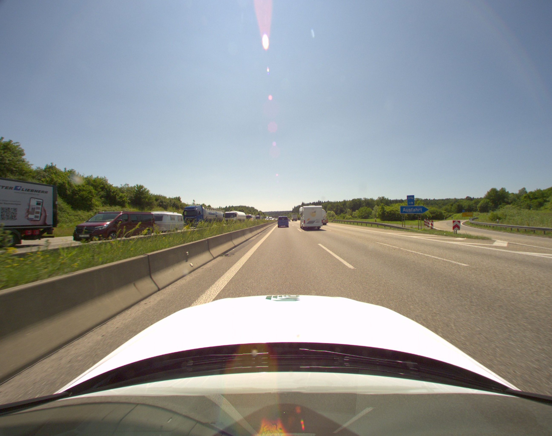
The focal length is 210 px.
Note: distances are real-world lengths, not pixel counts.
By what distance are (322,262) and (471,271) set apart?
3939mm

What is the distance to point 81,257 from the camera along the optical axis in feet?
12.4

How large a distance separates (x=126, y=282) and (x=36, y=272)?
1.23 meters

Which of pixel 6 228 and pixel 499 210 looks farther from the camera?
pixel 499 210

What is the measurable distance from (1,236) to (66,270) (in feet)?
3.58

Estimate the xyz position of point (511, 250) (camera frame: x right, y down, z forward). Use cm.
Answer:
(967, 139, 863)

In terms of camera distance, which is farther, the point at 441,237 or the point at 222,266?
the point at 441,237

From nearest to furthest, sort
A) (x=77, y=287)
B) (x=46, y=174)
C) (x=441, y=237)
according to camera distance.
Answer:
(x=77, y=287) → (x=441, y=237) → (x=46, y=174)

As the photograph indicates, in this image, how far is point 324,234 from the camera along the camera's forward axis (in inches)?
712

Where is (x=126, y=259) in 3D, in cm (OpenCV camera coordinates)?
(-288, 79, 388)

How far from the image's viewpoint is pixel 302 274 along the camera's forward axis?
5469mm

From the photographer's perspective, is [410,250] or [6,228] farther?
[410,250]

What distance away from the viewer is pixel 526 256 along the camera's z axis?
7.33 meters

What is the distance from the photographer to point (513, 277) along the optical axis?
16.1 feet

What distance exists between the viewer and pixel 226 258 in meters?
8.06

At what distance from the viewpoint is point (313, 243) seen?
11.8 meters

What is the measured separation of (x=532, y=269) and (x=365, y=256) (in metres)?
4.23

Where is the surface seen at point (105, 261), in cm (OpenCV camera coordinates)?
(-307, 77, 364)

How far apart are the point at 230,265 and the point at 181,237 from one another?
2289mm

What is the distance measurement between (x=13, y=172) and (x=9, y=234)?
34296mm

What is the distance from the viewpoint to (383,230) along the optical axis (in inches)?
832

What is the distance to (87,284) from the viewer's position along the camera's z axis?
303 centimetres

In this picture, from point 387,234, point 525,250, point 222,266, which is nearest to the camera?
point 222,266
